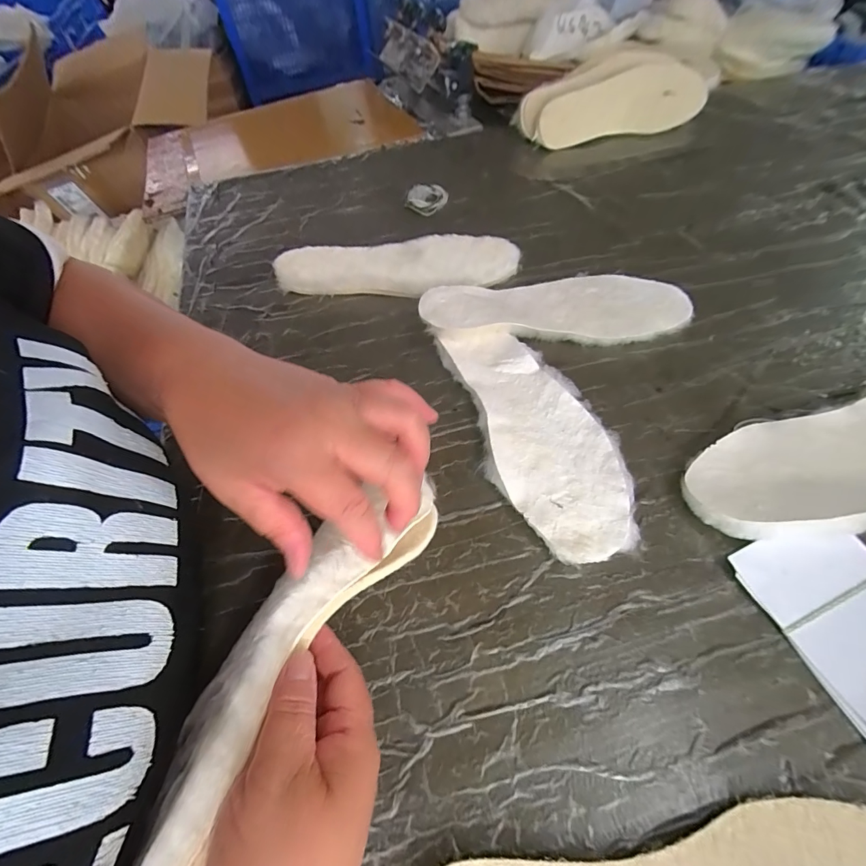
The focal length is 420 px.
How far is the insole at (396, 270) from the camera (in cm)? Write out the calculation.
Endpoints: (275, 278), (521, 255)
Real size ≈ 28.8 cm
Size in the image = √((521 - 275)² + (278 - 255)²) = 247 px
Distance = focal length · real size / size in the image = 420 · 28.8 / 247 = 49.0 cm
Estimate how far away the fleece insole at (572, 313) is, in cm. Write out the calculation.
Endpoints: (418, 310), (693, 310)
Real size ≈ 28.4 cm
Size in the image = 693 - 418 = 275 px
Distance = focal length · real size / size in the image = 420 · 28.4 / 275 = 43.4 cm
